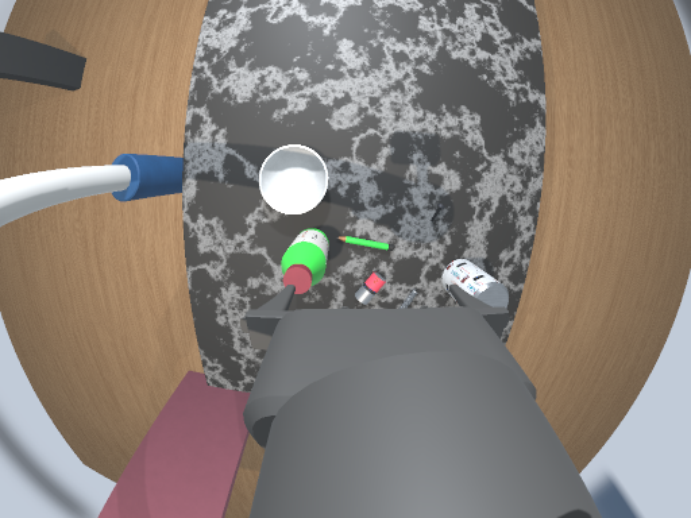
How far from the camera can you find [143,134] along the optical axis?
1152 millimetres

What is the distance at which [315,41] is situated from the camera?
34.5 centimetres

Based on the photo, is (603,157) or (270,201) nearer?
(270,201)

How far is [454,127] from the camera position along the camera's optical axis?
389 millimetres

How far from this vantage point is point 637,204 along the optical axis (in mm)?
1300

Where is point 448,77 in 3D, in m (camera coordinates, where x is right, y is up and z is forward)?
(0.169, 0.298, 0.365)

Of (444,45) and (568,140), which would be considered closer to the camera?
(444,45)

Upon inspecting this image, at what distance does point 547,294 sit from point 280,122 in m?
1.847

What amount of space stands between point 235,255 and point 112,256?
159.2 centimetres

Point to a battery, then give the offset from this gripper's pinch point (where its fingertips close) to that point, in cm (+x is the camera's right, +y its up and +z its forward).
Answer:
(370,288), offset (2.2, -2.8, 27.1)

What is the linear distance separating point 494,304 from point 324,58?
1.466 ft

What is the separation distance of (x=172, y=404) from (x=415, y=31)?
6.241ft

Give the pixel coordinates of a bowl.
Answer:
[293,180]

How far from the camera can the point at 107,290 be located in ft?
4.610

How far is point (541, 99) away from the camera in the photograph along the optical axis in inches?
14.48

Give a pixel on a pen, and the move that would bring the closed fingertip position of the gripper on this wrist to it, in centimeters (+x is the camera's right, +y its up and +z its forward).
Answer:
[367,243], offset (1.8, 4.2, 26.6)

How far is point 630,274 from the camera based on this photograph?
4.814ft

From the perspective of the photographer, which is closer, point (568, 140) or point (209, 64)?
point (209, 64)

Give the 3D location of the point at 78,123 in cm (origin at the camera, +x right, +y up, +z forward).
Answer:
(-179.3, 91.2, 107.6)

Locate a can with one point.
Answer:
(475, 282)

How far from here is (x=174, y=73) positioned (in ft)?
3.498

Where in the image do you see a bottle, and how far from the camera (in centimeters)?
[307,259], 30.5 centimeters
